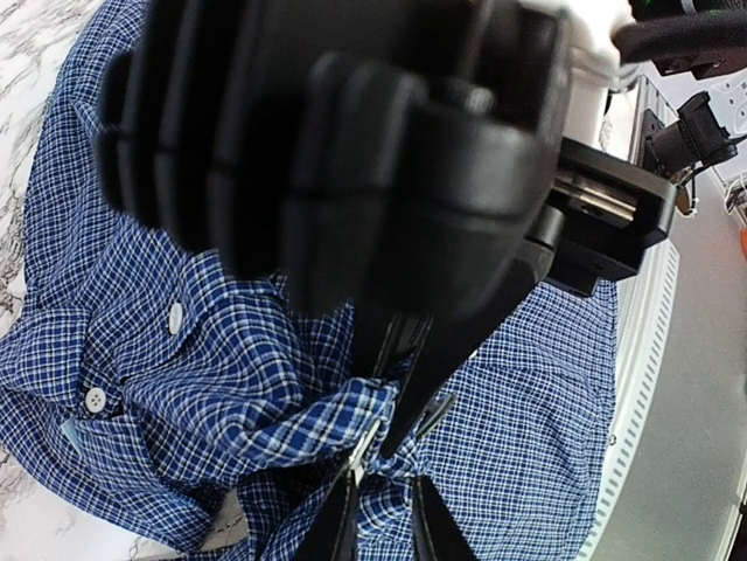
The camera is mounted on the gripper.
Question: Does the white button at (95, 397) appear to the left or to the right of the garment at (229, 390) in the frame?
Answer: left

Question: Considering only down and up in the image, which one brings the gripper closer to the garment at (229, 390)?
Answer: up

